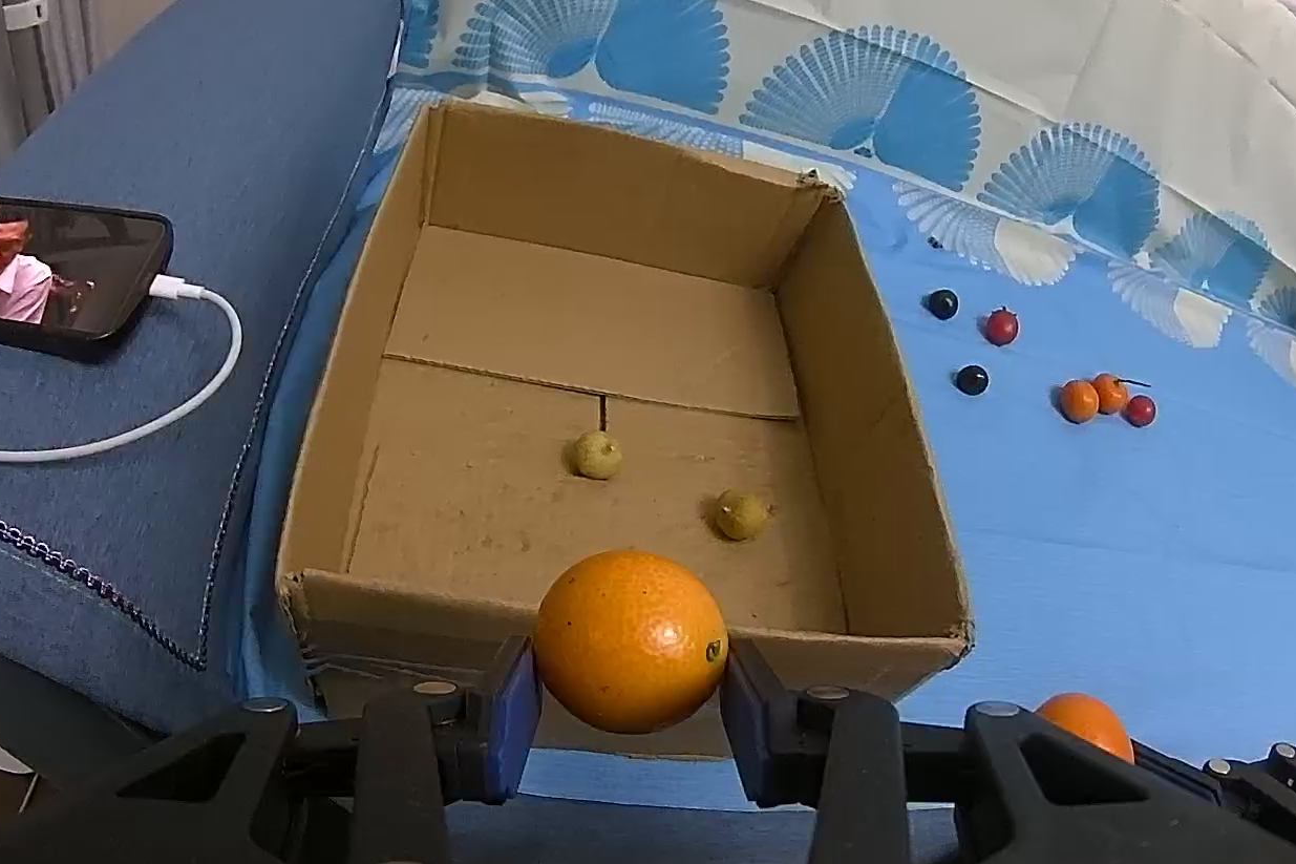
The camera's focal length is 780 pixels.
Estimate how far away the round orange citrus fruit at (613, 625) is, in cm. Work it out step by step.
Real size ≈ 3.5 cm
Edges: (561, 573), (698, 710)
Size in the image = √((698 − 561)² + (710 − 573)²) = 194 px
Distance = focal length × real size ÷ size in the image = 780 × 3.5 ÷ 194 = 14.1 cm
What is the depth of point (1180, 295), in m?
0.814
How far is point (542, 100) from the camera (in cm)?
67.2
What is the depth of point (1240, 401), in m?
0.728
